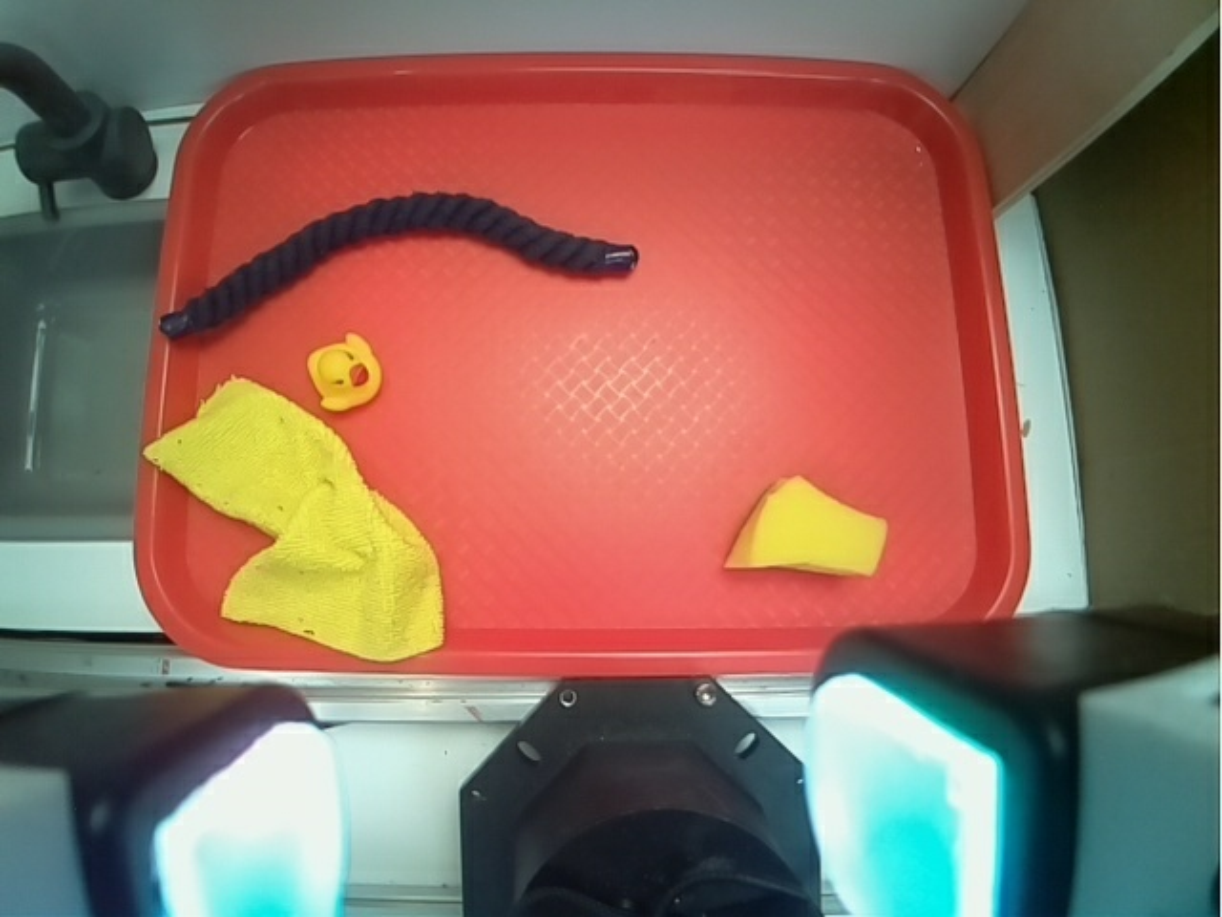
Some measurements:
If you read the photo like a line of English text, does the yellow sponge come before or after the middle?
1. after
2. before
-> 1
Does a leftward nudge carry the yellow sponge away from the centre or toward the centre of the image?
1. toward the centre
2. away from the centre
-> 1
